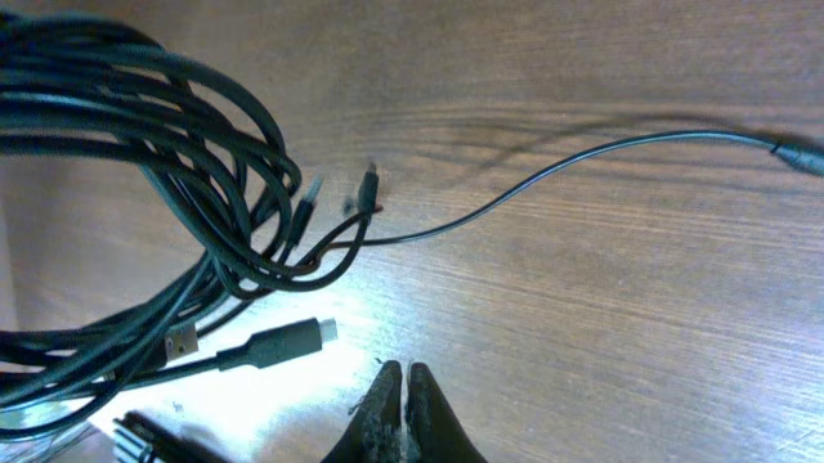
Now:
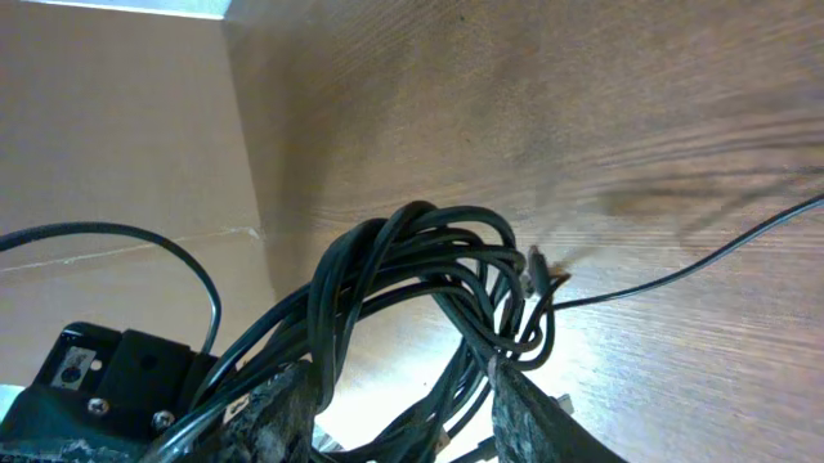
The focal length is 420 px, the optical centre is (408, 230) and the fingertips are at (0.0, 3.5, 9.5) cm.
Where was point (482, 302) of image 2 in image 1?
[236, 211]
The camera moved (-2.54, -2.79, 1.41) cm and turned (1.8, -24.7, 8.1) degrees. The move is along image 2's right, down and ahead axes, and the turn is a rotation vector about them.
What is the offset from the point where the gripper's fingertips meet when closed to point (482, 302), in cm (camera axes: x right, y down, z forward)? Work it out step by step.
In image 1: (236, 211)
Lens distortion: small
With the camera's turn undone = (236, 211) rotated by (-1.8, 24.7, -8.1) degrees = (425, 236)
Disparity in y = 236 - 302 = -66 px
Pixels from centre = 236 - 230 = 6 px
Depth = (focal length · move down - pixels from centre · move ahead) / disparity = (420 · (-2.79) - 6 · 1.41) / (-66) = (-1171.8 - 8.46) / (-66) = -1180.26 / (-66) = 17.9 cm
Right of the camera = (x - centre x) · depth / focal length = (482 - 408) · 17.9 / 420 = 3.2 cm
Down from the camera = (y - centre y) · depth / focal length = (302 - 230) · 17.9 / 420 = 3.1 cm
From the fingertips = (right, down, depth) - fingertips = (3.2, 3.1, 17.9) - (0.0, 3.5, 9.5) = (3.2, -0.4, 8.4) cm
Between the fingers? no
